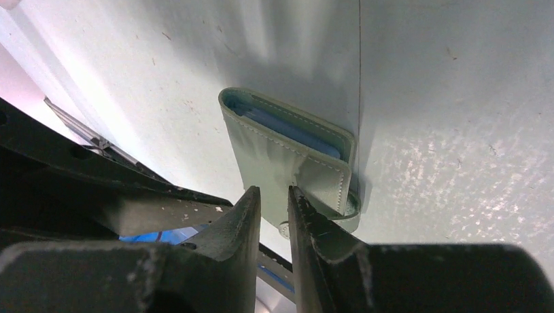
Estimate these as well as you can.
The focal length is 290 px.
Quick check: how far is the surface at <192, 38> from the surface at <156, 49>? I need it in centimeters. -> 4.5 centimeters
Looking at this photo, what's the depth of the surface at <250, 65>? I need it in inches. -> 5.5 inches
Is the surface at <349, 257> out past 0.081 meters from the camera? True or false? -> false
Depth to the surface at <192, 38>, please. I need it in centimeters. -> 15.3 centimeters
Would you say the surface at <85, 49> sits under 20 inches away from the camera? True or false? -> true
